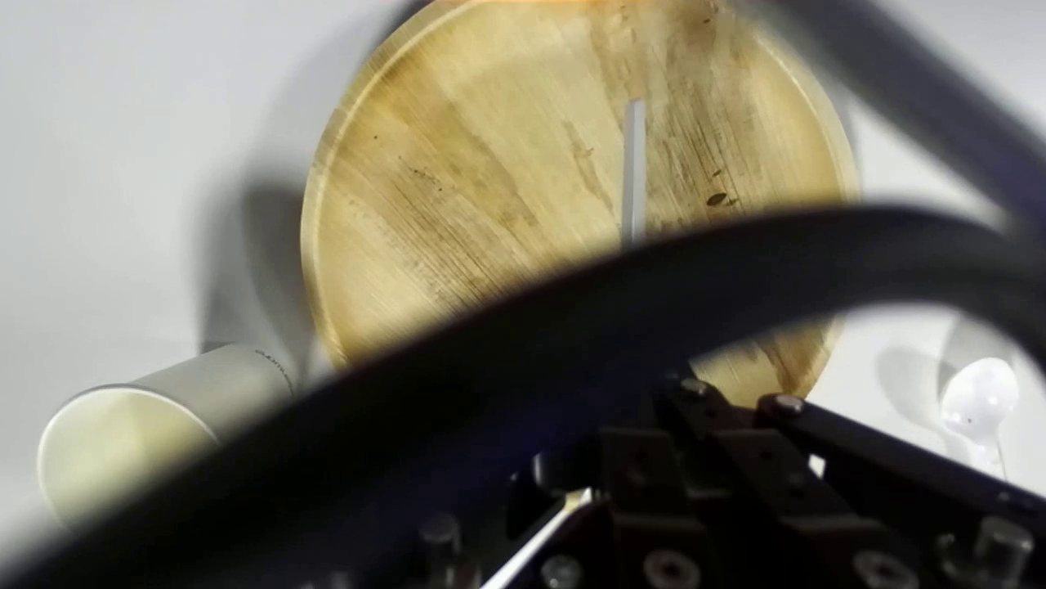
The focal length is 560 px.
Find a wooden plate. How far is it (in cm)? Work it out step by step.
Position in the image: (462, 193)
Edges: (303, 213), (785, 51)
Size in pixels = √((785 − 303)² + (213 − 51)²) = 508 px
True size ≈ 22.3 cm
Distance = focal length × true size ÷ size in pixels = 560 × 22.3 ÷ 508 = 24.6 cm
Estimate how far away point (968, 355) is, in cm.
28.8
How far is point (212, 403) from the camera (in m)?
0.224
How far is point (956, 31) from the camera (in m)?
0.258
